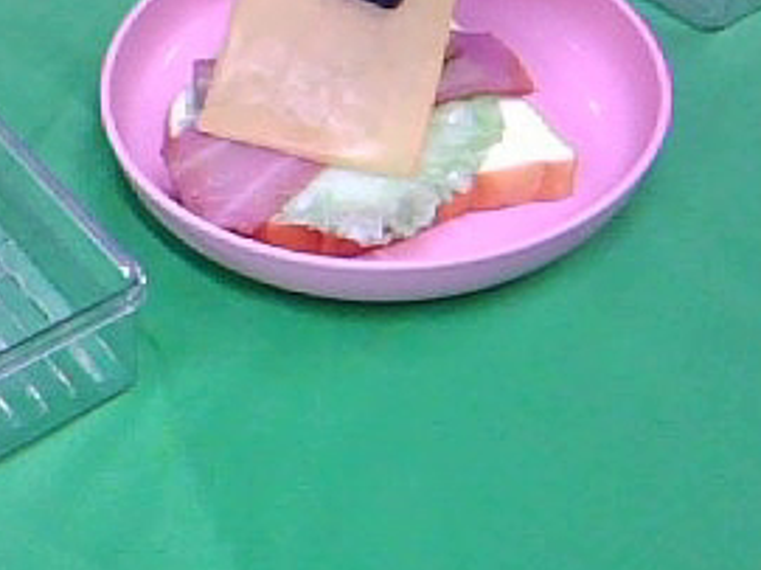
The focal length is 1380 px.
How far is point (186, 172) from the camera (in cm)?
50.1
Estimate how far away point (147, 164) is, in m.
0.513
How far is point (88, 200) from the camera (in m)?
0.527
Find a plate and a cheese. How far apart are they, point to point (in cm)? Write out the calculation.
Plate: pixel (596, 63), depth ≈ 54.3 cm
Cheese: pixel (324, 74), depth ≈ 48.8 cm
Difference in the image plane ≈ 11.2 cm
Depth difference = 54.3 − 48.8 = 5.5 cm
Distance = √(difference in the image plane² + depth difference²) = √(11.2² + 5.5²) = 12.5 cm
